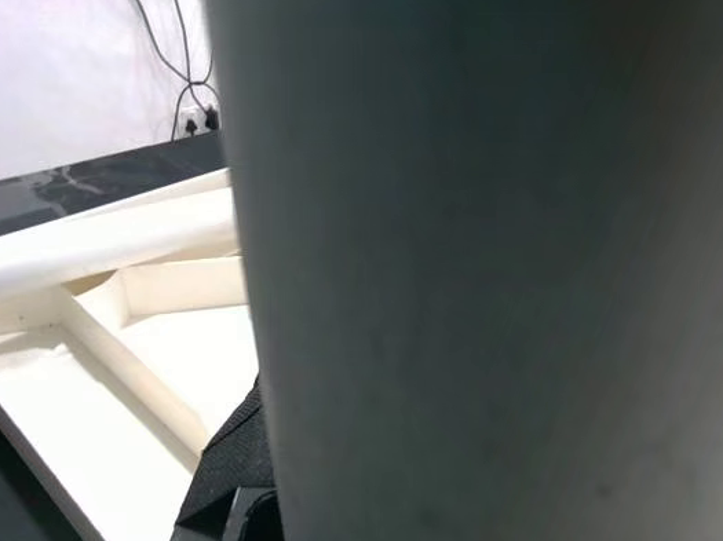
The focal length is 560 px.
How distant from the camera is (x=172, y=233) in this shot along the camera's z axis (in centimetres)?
32.1

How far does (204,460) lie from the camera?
0.246 ft

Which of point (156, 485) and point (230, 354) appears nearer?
point (156, 485)

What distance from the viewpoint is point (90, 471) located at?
225 millimetres

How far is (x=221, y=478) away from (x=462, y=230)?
4.7 centimetres

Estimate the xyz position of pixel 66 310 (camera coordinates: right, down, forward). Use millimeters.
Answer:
(-147, 20, 289)

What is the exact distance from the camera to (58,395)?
259 mm

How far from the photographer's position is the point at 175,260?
0.331m

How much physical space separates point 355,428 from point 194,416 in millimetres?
214

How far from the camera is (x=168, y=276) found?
1.009ft

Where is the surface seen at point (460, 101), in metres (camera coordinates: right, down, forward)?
(0.008, -0.013, 0.042)

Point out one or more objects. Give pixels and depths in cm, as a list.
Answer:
- leg [501,215]: 4.4 cm

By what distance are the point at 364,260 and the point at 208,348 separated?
0.266 m

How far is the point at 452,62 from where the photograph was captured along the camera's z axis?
0.137 feet

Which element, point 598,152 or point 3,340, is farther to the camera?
point 3,340

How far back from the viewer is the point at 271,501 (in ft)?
0.222

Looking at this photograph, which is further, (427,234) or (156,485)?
(156,485)
